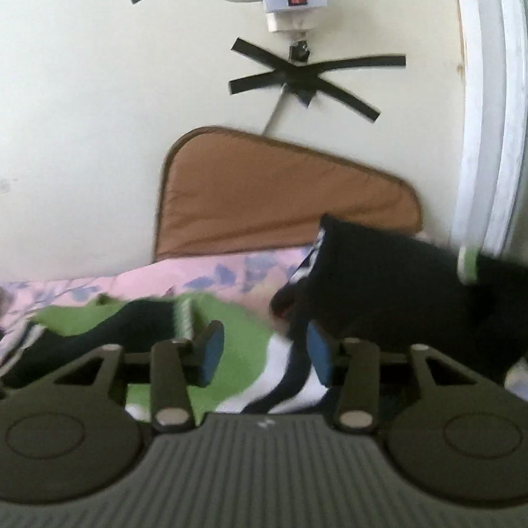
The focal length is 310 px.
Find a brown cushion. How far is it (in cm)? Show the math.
Pixel: (284, 194)
Opposite edges: (278, 140), (289, 248)
Span in the image = √((289 − 278)² + (248 − 140)²) = 109 px
Actual span ≈ 14.5 cm
Distance from the camera = focal length × actual span ÷ span in the image = 310 × 14.5 ÷ 109 = 41.2 cm
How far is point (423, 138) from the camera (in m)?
0.359
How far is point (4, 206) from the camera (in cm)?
38.7
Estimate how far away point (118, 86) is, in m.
0.311
